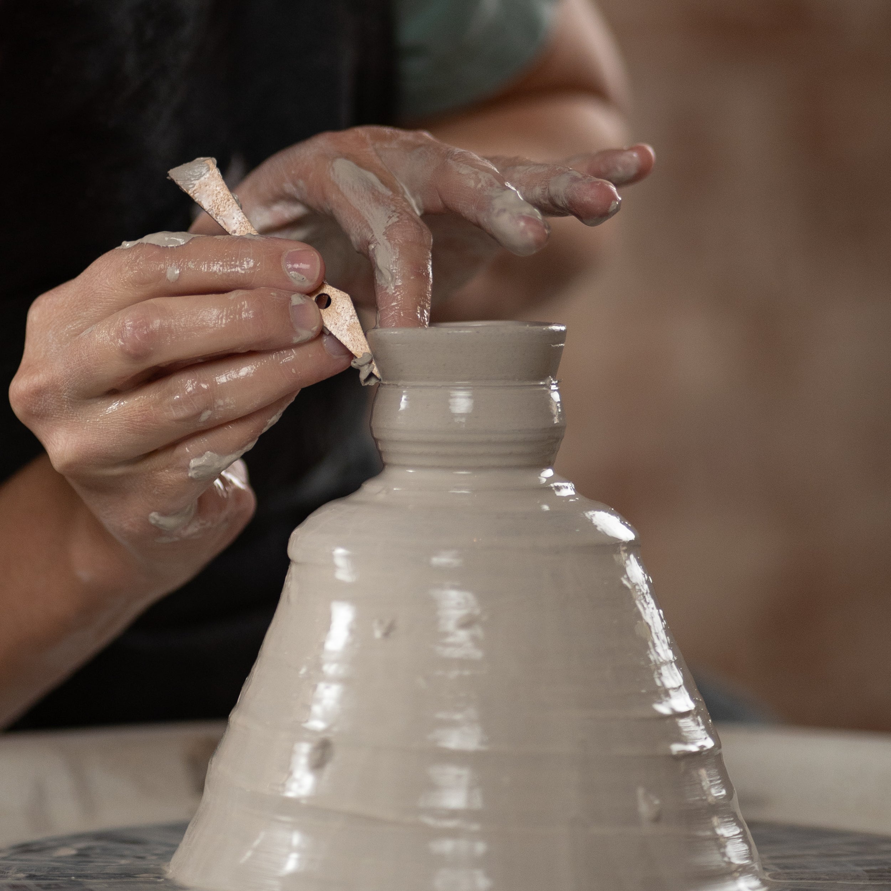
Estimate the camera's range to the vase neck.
0.516 metres
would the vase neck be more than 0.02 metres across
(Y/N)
Y
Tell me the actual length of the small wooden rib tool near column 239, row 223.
0.095 metres
